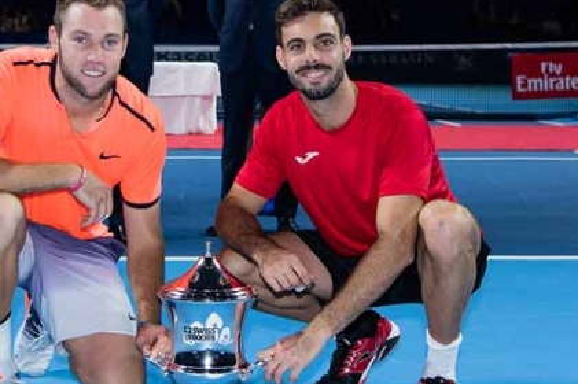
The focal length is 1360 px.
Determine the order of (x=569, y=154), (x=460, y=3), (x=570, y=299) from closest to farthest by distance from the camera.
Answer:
1. (x=570, y=299)
2. (x=569, y=154)
3. (x=460, y=3)

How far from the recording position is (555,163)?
41.3 feet

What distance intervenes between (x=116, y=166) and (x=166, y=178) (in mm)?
6710

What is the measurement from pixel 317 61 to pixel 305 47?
0.06m

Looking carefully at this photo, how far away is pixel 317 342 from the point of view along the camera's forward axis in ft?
12.9

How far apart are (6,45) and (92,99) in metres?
18.7

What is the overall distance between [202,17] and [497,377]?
26177mm

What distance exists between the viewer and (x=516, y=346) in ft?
17.6

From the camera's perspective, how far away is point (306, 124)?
459 centimetres

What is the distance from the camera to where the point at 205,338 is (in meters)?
3.80

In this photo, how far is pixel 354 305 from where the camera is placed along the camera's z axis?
4109 mm

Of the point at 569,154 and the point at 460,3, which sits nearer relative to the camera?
the point at 569,154

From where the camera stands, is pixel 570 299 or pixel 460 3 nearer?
pixel 570 299

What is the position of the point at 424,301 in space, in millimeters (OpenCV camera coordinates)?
(430, 347, 4361)

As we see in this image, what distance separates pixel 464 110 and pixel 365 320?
49.4 ft

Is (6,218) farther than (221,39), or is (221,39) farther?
(221,39)

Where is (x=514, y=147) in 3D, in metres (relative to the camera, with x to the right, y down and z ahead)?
(2.30, -0.46, 14.21)

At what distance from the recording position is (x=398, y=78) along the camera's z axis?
26.8 meters

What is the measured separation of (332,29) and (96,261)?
3.80 ft

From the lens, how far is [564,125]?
1768 cm

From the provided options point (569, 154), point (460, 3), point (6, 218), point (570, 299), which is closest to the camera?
point (6, 218)

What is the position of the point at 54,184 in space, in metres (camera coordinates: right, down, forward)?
(-0.73, -0.02, 4.21)

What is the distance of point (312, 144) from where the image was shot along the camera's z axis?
4578 mm
